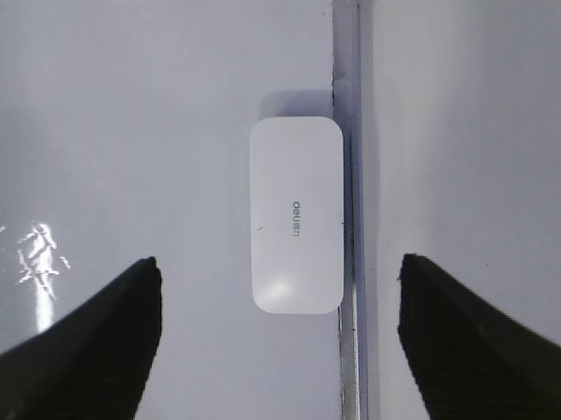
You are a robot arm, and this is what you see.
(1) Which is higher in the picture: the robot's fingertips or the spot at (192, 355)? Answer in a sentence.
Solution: In the picture, the robot's fingertips appear higher than the spot at (192, 355).
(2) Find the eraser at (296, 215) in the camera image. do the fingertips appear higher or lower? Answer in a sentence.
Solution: In the camera image, the fingertips appear lower than the eraser at (296, 215).
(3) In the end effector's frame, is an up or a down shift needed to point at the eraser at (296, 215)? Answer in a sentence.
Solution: Go down.
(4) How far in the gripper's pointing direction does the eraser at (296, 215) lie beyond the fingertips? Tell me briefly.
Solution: Close to 13.9 centimetres.
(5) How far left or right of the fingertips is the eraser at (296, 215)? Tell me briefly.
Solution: Around 1.4 centimetres to the right.
